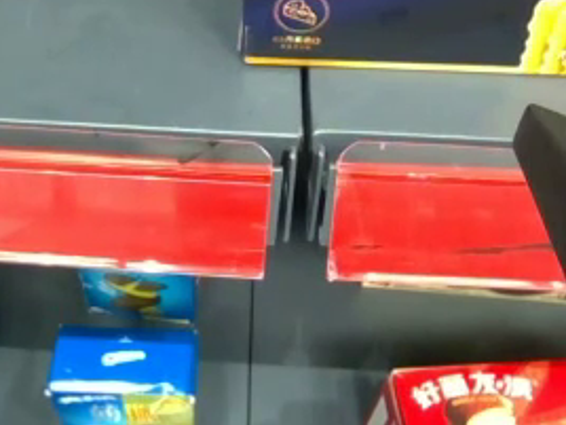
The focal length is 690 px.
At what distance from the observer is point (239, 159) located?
212 mm

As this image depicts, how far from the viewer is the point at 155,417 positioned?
48.3 centimetres

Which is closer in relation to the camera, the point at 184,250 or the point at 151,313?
the point at 184,250

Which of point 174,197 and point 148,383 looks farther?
point 148,383

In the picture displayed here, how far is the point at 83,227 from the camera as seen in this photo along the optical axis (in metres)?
0.22

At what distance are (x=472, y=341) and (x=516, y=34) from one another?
44.0 cm

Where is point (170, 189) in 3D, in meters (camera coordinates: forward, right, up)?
(0.214, -0.035, 0.007)

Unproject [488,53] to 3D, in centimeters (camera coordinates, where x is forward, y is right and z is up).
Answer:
(22.9, 6.6, 5.2)

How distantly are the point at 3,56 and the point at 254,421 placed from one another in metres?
0.41

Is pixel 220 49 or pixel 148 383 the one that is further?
pixel 148 383

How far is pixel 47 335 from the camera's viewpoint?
0.58 m

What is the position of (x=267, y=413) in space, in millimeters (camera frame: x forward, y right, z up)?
(574, -15, -159)

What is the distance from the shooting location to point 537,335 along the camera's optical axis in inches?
24.84

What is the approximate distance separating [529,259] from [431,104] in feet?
0.19

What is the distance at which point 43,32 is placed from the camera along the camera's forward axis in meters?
0.23

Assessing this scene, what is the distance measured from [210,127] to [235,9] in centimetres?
5.6

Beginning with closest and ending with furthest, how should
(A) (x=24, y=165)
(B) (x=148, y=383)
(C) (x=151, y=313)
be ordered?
(A) (x=24, y=165), (B) (x=148, y=383), (C) (x=151, y=313)

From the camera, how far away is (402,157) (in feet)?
0.71

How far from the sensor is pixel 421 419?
1.569ft

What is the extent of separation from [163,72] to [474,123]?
0.10 m

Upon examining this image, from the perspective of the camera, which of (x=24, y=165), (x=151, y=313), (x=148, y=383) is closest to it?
(x=24, y=165)

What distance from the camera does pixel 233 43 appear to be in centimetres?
23.6

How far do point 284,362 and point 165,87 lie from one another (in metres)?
0.41
